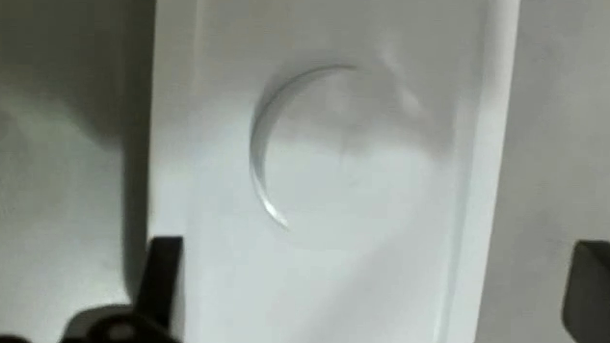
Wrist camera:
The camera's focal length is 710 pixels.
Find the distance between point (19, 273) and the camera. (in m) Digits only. 0.211
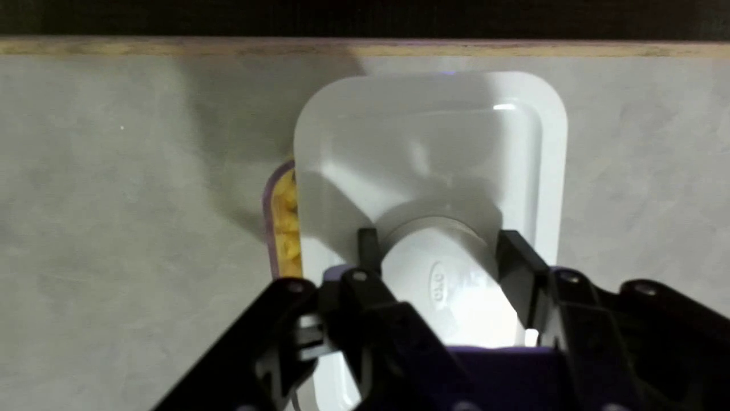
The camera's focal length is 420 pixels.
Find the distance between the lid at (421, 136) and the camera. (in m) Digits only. 0.161
